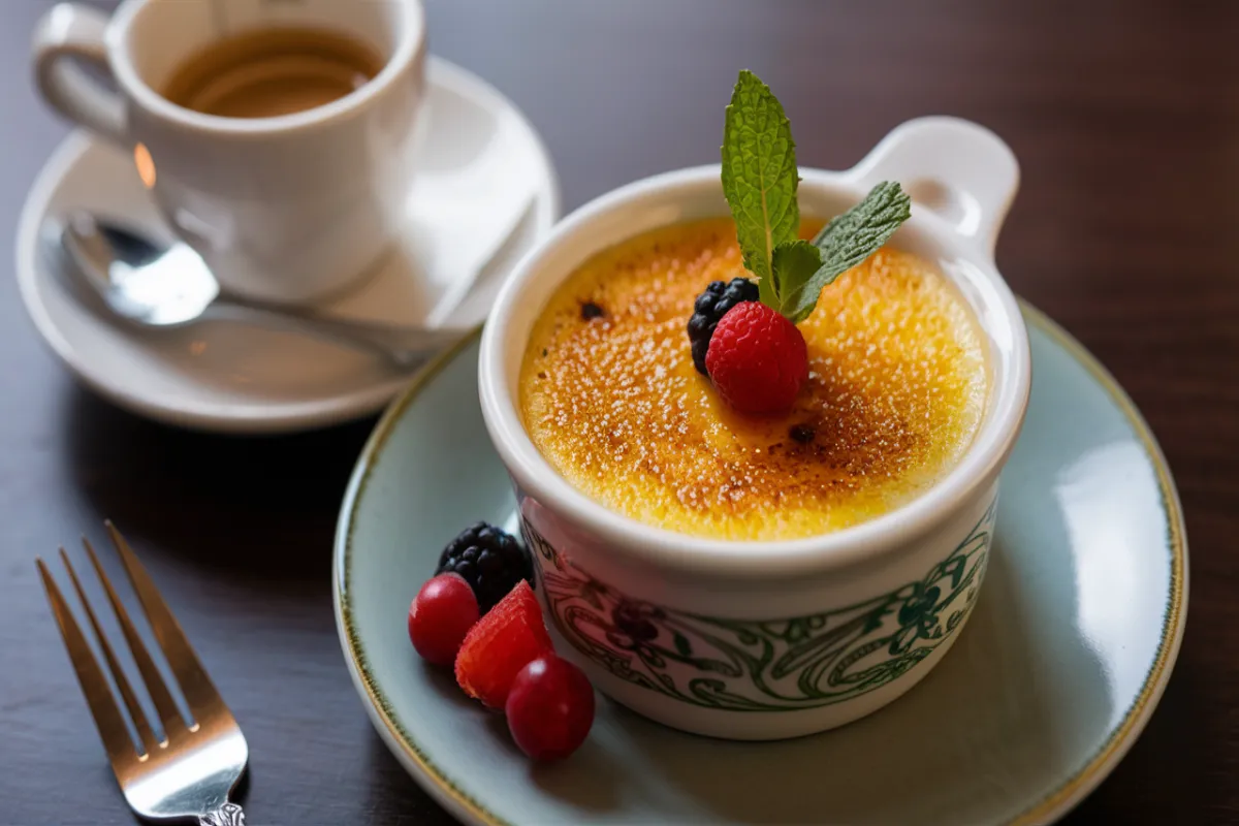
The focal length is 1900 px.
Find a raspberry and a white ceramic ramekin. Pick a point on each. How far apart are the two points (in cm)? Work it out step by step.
Raspberry: pixel (502, 646), depth ≈ 31.1 cm
White ceramic ramekin: pixel (797, 589), depth ≈ 29.1 cm
Offset across the image ≈ 4.8 cm
Depth offset = 31.1 - 29.1 = 2.0 cm
Distance = √(offset across the image² + depth offset²) = √(4.8² + 2.0²) = 5.2 cm
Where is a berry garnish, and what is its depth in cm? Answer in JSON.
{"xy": [779, 253], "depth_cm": 31.8}
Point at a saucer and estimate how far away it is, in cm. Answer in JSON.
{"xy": [277, 367], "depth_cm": 40.9}
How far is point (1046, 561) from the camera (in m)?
0.334
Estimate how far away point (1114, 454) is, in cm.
34.4
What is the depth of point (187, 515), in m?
0.380
